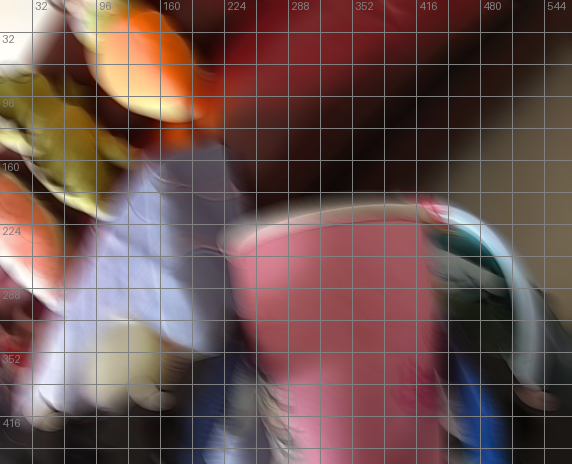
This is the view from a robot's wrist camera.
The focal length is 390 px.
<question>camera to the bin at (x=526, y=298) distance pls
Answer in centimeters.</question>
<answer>about 20.2 cm</answer>
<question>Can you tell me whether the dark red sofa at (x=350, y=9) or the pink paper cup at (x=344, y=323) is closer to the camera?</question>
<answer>the pink paper cup</answer>
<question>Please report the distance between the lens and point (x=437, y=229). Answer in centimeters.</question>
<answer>about 30.0 cm</answer>
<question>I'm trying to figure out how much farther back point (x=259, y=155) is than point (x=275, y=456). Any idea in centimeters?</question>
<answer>about 32.6 cm</answer>
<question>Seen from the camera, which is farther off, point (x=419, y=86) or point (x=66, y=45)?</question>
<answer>point (x=66, y=45)</answer>
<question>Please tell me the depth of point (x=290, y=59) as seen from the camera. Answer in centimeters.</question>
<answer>about 56.9 cm</answer>
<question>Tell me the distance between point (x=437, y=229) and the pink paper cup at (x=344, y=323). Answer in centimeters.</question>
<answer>about 23.7 cm</answer>
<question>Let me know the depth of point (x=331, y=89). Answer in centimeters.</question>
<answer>about 52.4 cm</answer>
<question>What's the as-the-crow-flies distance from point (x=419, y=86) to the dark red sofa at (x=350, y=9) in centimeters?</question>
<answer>about 16.5 cm</answer>
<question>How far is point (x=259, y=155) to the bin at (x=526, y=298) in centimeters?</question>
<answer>about 43.8 cm</answer>
